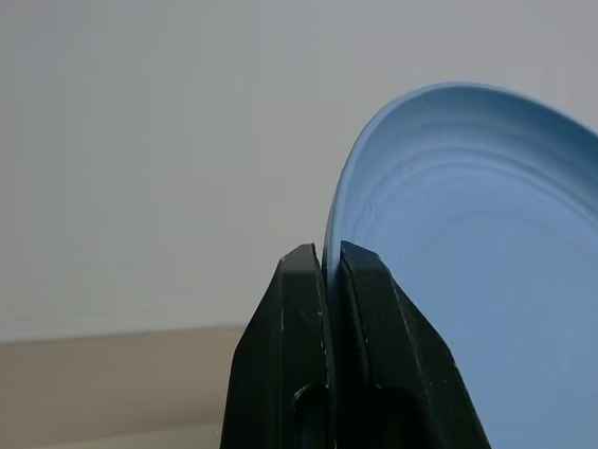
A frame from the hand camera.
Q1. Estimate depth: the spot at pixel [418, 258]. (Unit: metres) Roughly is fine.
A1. I'd say 0.14 m.

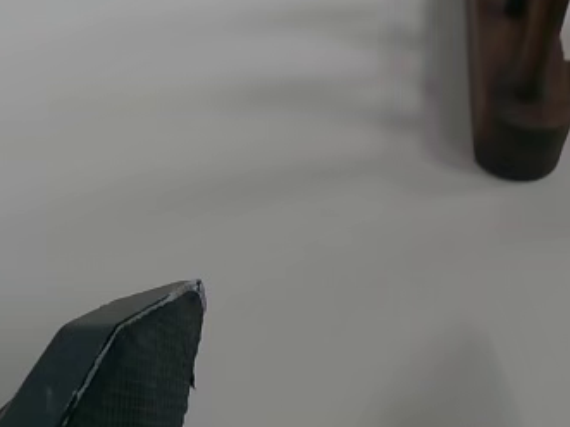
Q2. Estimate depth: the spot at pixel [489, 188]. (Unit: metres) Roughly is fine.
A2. I'd say 0.17 m.

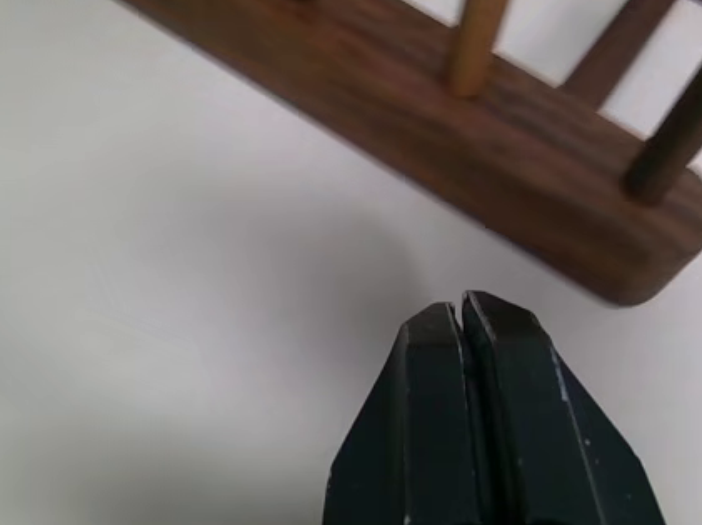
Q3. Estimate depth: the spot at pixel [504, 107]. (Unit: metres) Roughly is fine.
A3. I'd say 0.12 m.

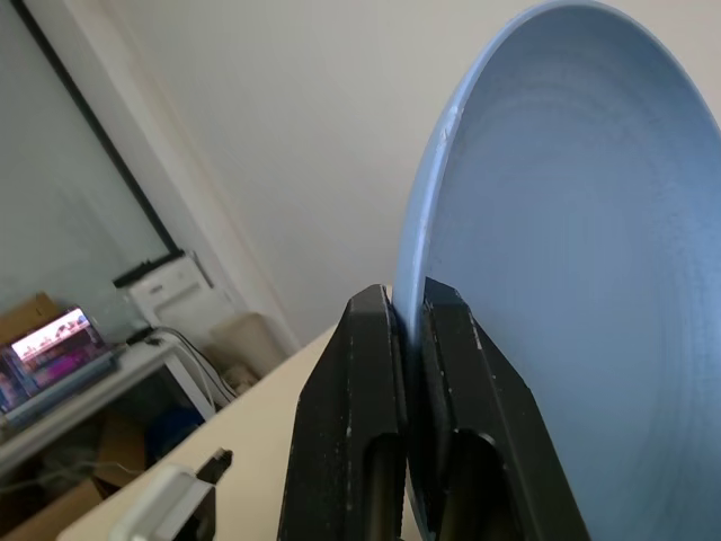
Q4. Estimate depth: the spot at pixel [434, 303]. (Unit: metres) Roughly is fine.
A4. I'd say 0.08 m.

